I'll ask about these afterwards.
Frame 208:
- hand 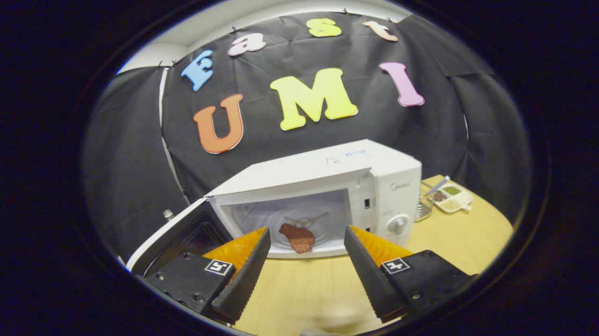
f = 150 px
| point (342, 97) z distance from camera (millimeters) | 593 |
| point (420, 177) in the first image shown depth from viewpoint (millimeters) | 192 |
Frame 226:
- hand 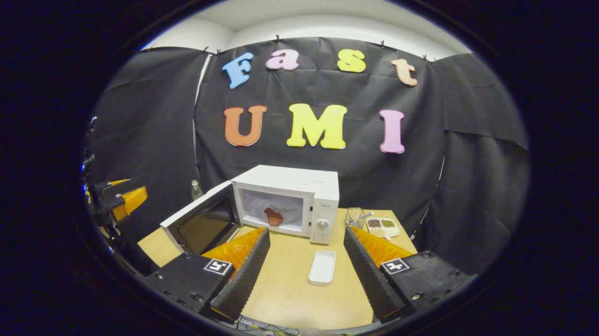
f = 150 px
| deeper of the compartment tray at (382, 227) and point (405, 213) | point (405, 213) |
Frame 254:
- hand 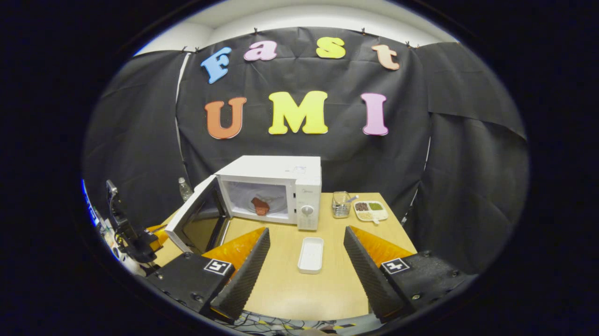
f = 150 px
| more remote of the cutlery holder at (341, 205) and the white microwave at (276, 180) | cutlery holder |
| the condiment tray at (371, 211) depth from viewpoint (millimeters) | 681 |
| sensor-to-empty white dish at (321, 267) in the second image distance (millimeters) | 401 |
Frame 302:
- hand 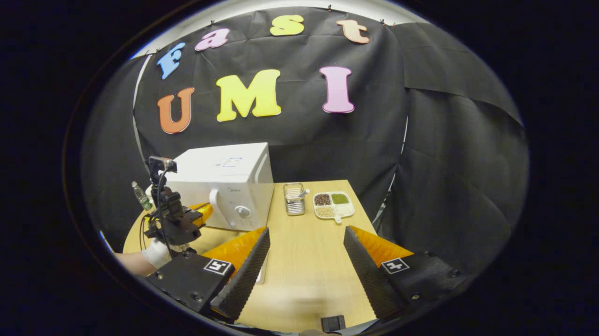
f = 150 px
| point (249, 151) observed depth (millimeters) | 536 |
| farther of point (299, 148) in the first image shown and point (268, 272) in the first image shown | point (299, 148) in the first image shown |
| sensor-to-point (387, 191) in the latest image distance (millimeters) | 994 |
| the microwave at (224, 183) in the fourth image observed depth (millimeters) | 358 |
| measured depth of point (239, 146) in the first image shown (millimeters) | 686 |
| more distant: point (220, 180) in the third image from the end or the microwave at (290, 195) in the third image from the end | point (220, 180) in the third image from the end |
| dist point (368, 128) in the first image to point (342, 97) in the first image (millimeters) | 200 |
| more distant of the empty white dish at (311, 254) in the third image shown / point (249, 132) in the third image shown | point (249, 132) in the third image shown |
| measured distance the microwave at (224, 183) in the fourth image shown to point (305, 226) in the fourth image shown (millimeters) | 338 |
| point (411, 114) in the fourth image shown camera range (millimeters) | 650 |
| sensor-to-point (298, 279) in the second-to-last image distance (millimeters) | 348 |
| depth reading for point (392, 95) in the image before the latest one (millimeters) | 705 |
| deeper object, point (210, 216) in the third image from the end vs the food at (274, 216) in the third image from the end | food at (274, 216) in the third image from the end |
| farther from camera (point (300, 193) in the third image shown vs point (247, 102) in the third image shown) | point (247, 102) in the third image shown |
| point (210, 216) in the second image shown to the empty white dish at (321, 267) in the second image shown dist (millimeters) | 429 |
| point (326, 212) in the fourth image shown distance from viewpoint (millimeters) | 581 |
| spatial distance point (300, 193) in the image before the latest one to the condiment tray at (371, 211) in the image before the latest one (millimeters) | 426 |
